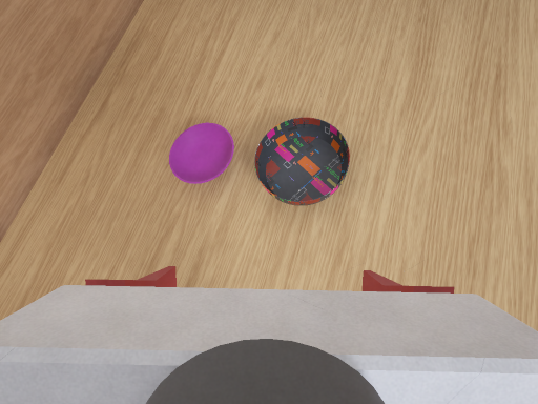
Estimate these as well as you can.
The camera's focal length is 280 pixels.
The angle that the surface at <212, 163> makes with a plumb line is 89 degrees.
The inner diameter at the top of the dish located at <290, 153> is 136mm.
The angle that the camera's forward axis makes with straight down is 23 degrees.
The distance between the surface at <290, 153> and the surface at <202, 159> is 152mm.
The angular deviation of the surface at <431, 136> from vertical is 90 degrees.
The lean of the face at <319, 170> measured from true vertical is 90 degrees.
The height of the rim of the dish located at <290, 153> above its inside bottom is 37mm.
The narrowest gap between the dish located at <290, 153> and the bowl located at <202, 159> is 41mm.
